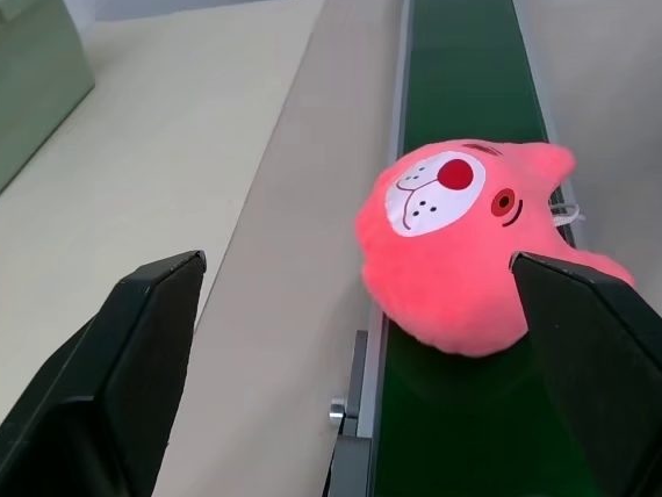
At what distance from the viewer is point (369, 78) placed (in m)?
0.46

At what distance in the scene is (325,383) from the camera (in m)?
0.26

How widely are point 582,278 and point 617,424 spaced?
2.4 cm

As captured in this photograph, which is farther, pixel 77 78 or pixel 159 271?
pixel 77 78

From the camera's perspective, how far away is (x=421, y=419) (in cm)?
17.4

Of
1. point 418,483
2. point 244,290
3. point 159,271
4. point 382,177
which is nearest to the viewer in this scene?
point 159,271

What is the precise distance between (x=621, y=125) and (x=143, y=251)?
0.38m

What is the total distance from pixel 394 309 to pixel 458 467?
5.9 centimetres

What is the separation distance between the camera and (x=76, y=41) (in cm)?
51.5

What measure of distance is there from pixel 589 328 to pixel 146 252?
1.099 feet

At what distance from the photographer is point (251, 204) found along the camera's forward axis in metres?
0.37

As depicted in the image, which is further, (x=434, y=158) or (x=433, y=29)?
(x=433, y=29)

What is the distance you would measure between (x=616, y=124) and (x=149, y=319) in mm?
389

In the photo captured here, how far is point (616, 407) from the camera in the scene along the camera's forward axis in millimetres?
70

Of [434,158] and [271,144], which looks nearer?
[434,158]

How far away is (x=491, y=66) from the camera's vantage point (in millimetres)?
319

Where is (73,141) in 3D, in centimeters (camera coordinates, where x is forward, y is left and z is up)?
(48.3, 27.9, 11.7)

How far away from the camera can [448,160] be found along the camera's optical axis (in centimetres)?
18.2

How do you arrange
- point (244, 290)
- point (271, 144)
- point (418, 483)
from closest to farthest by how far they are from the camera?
1. point (418, 483)
2. point (244, 290)
3. point (271, 144)

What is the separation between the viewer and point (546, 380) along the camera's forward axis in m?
0.09

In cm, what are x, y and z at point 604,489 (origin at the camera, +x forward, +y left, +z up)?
(7.3, -4.3, -3.8)

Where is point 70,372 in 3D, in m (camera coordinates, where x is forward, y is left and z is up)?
(0.061, 0.035, -0.017)

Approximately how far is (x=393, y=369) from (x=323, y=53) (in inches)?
16.50
